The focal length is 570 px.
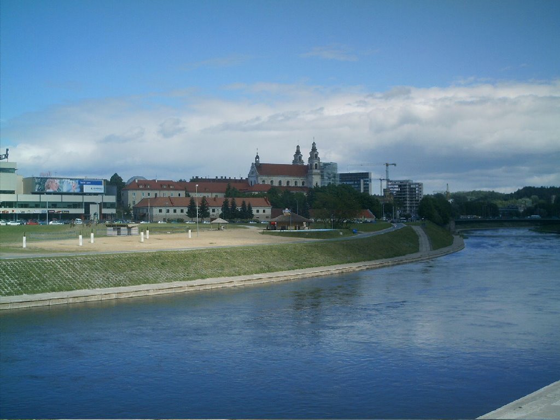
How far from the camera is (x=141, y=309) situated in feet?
93.2

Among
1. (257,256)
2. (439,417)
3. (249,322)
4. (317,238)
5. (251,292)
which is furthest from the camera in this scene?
(317,238)

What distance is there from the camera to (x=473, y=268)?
50531 millimetres

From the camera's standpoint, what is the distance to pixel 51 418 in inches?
549

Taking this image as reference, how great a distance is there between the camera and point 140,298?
32125 millimetres

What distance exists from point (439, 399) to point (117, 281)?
80.5ft

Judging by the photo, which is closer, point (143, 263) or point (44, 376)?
point (44, 376)

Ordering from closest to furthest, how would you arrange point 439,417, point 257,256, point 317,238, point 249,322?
point 439,417
point 249,322
point 257,256
point 317,238

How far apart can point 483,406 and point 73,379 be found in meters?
11.7

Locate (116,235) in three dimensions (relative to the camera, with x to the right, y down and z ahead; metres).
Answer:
(-18.40, 2.86, 63.56)

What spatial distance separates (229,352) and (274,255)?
95.1ft

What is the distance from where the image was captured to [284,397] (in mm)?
15516

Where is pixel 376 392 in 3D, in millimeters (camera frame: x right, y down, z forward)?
(2711, 5123, 15891)

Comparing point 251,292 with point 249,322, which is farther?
point 251,292

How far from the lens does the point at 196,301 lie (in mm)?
31578

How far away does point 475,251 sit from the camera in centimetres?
7612

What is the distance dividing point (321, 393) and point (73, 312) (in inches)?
629

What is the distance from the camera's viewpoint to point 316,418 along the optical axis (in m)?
14.0

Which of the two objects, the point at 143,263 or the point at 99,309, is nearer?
the point at 99,309

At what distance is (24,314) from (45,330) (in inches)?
172

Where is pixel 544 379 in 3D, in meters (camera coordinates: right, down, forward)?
(7.93, 5.08, 16.92)

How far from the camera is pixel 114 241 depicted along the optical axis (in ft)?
172

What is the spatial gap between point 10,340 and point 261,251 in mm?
29249
